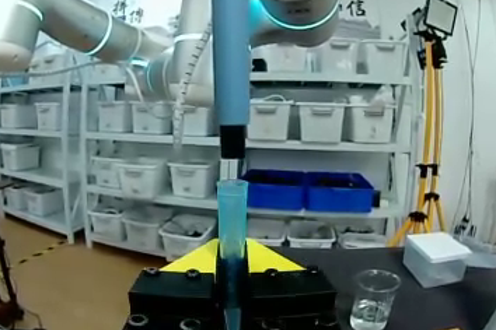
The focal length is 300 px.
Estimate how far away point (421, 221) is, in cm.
142.5
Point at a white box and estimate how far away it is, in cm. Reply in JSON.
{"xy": [195, 175], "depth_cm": 193.6}
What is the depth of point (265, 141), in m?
1.769
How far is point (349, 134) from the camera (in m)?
1.732
